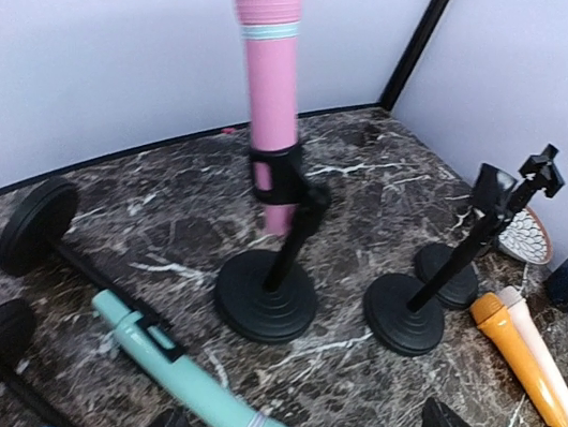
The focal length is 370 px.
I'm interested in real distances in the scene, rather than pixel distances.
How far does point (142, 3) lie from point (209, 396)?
41.6cm

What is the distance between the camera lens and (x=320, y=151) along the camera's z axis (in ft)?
2.004

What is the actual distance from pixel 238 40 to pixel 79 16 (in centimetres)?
23.3

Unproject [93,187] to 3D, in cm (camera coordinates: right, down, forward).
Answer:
(-24.0, -3.5, 42.3)

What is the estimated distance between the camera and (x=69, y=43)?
1.111 feet

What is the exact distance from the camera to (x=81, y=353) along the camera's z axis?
28.9 centimetres

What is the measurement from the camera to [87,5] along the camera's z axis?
1.055 ft

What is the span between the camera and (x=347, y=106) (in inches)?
30.80

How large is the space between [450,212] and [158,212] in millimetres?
481

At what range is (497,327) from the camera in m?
0.410

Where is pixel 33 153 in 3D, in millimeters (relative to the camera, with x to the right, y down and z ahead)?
(-328, -81, 403)

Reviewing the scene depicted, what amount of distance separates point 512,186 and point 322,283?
0.238 m

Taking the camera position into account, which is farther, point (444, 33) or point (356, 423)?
point (444, 33)

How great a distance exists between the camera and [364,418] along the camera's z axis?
0.321 m

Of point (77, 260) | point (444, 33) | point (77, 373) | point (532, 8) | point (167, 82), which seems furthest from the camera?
point (444, 33)

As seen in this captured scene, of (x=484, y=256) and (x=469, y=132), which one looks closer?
(x=484, y=256)

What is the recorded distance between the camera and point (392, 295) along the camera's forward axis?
16.43 inches

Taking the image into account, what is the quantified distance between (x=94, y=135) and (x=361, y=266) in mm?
400

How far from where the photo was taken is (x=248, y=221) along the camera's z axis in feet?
1.507

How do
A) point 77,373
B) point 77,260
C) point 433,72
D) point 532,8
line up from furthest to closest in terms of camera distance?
point 433,72 → point 532,8 → point 77,260 → point 77,373

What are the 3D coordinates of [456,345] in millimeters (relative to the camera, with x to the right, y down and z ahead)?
(219, 167, 412)

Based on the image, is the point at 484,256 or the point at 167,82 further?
the point at 484,256

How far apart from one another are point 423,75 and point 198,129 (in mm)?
546
